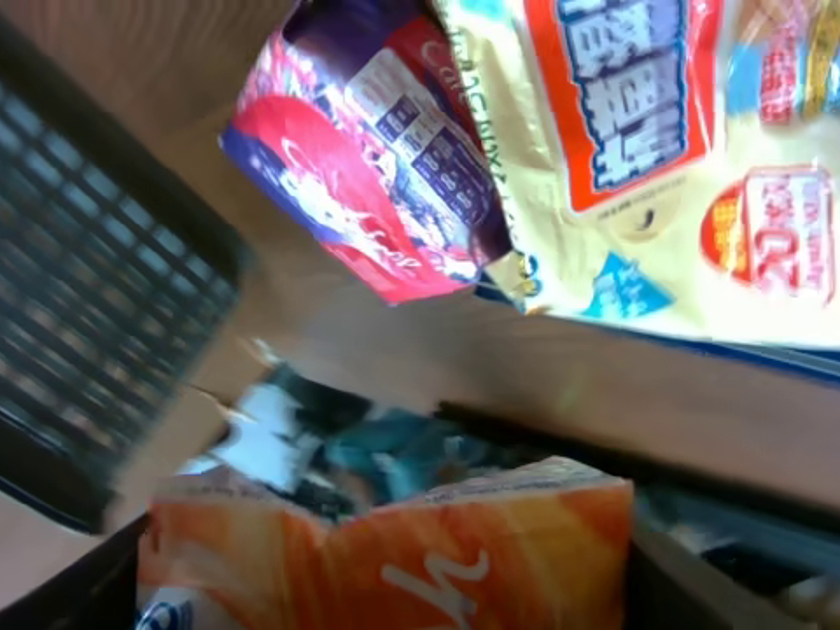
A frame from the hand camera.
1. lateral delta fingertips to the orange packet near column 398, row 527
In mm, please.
right 1 millimetre
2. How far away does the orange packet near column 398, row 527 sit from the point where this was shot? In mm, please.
73 millimetres
